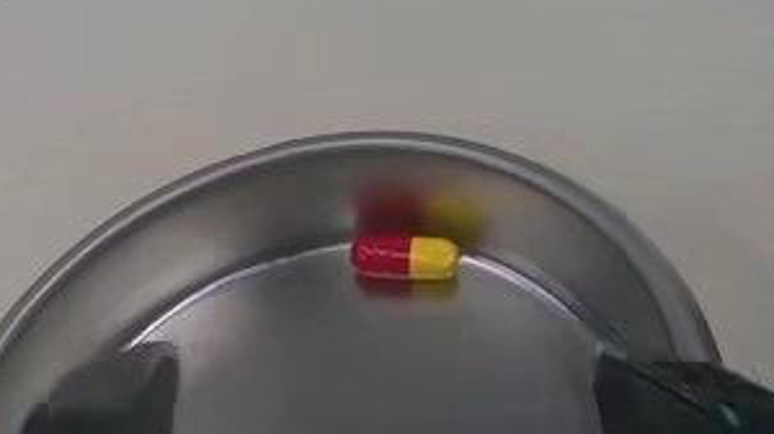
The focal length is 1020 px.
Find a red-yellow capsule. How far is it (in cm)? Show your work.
Position in the image: (385, 254)
Opposite edges: (352, 257), (457, 257)
Size in pixels = 457 − 352 = 105 px
True size ≈ 1.8 cm
Depth = focal length × true size ÷ size in pixels = 1020 × 1.8 ÷ 105 = 17.5 cm
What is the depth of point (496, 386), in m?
0.158
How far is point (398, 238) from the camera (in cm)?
17.1
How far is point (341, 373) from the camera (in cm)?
16.4
